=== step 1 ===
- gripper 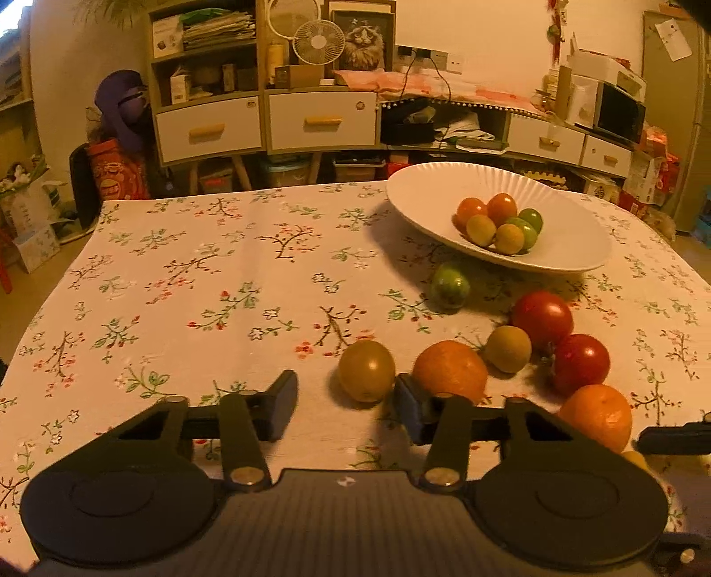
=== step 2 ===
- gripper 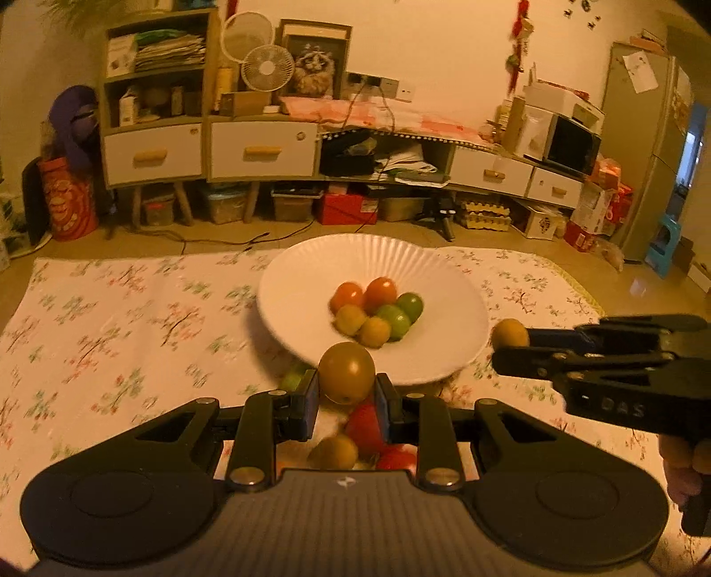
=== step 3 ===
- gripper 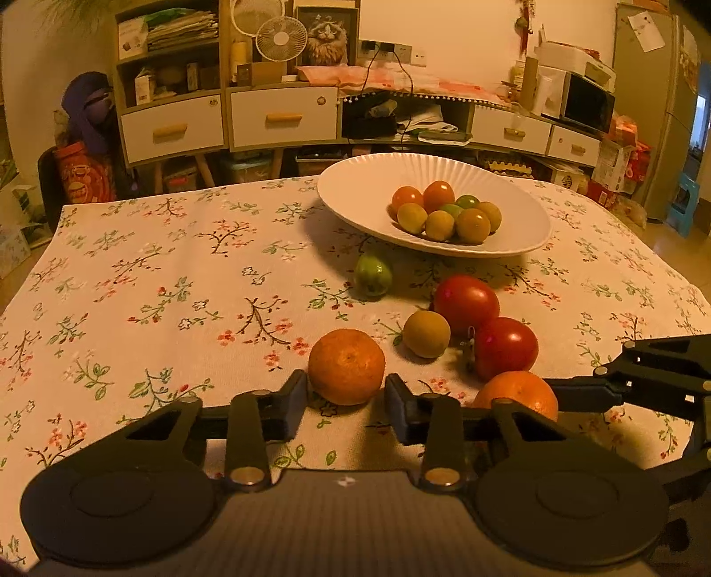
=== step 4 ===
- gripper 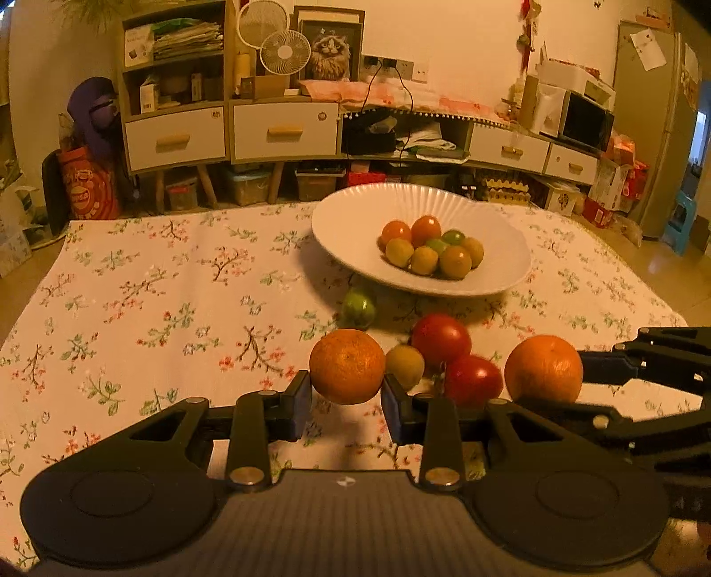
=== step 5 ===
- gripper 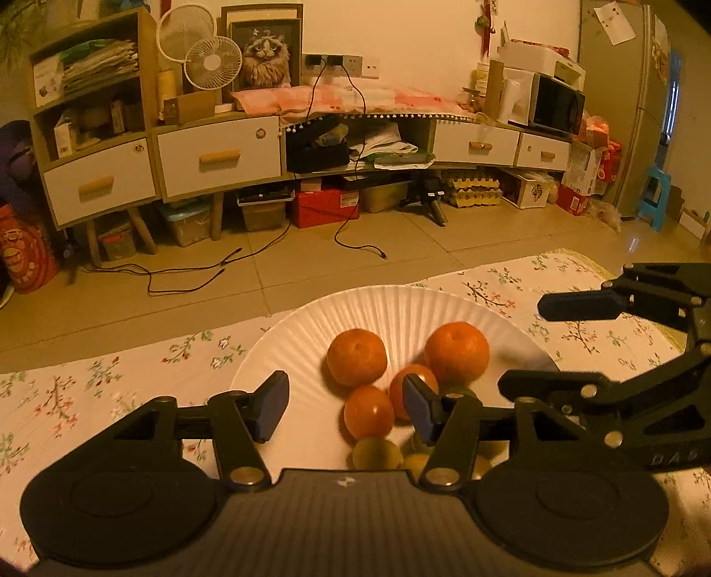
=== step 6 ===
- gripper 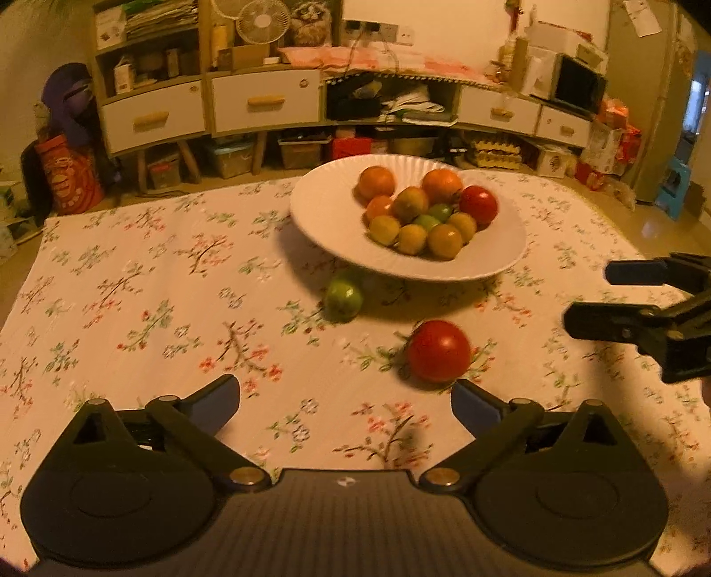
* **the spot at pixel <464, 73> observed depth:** 101.2 cm
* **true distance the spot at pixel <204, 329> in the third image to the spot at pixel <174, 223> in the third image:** 16.1 cm
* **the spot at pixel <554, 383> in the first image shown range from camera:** 15.4 cm
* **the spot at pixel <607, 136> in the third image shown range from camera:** 119.5 cm
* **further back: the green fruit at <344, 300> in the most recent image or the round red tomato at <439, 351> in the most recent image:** the green fruit
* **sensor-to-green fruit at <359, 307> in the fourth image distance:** 23.5 cm
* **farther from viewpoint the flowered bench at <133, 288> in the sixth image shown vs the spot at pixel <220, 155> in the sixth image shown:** the spot at pixel <220, 155> in the sixth image shown
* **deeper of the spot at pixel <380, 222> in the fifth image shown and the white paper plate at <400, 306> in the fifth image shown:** the spot at pixel <380, 222> in the fifth image shown
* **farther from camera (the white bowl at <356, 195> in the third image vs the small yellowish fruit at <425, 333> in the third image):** the white bowl
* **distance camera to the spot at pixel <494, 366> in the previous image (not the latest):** 21.2 cm
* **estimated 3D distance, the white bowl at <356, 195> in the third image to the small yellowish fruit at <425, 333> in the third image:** 16.3 cm
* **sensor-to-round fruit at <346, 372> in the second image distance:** 14.1 cm
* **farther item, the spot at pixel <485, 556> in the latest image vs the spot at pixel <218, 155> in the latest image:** the spot at pixel <218, 155> in the latest image
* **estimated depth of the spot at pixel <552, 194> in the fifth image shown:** 144.2 cm
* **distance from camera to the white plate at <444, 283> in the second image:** 33.7 cm
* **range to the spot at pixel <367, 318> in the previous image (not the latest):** 23.6 cm
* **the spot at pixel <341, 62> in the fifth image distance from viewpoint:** 98.9 cm
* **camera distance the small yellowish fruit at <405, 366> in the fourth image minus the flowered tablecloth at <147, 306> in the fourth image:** -4.1 cm
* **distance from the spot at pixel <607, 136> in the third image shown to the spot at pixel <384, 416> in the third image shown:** 199.6 cm
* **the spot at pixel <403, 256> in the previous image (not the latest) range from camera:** 98.9 cm
